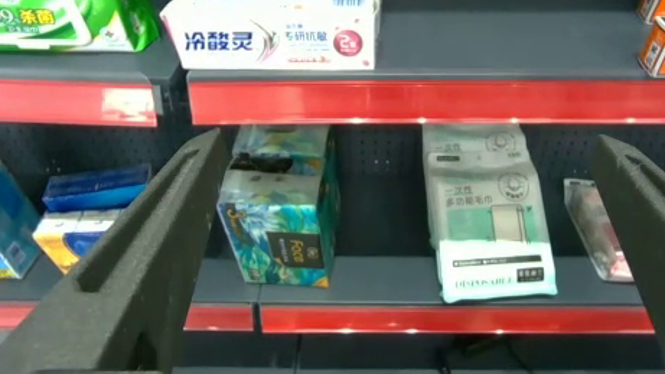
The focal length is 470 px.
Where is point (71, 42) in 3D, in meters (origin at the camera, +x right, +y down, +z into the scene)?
(-0.253, -0.141, 0.478)

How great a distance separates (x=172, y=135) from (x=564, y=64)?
64.1 centimetres

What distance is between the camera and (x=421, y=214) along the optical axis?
829 millimetres

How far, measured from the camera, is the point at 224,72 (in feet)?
1.511

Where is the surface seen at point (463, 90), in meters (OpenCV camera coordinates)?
(0.123, -0.090, 0.432)

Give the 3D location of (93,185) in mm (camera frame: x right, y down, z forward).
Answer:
(-355, -3, 737)

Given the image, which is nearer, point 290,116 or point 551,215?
point 290,116

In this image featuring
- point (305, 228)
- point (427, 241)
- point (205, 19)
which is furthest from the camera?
point (427, 241)

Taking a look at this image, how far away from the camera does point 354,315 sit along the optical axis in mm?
716

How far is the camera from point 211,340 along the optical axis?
3.490 ft

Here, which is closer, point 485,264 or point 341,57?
point 341,57

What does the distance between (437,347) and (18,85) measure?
2.902 feet

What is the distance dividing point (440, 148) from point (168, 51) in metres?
0.444

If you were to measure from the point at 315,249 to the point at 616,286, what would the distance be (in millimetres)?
470

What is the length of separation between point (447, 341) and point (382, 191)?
0.398m

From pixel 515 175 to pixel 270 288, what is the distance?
1.388ft

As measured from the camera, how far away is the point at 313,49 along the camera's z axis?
17.38 inches

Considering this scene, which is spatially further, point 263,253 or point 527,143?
point 527,143

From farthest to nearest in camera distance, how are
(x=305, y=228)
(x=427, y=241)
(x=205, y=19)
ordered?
(x=427, y=241), (x=305, y=228), (x=205, y=19)

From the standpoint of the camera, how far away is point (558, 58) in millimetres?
441

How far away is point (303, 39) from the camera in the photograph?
436 mm

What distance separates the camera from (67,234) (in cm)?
69.0

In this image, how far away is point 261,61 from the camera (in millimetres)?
457
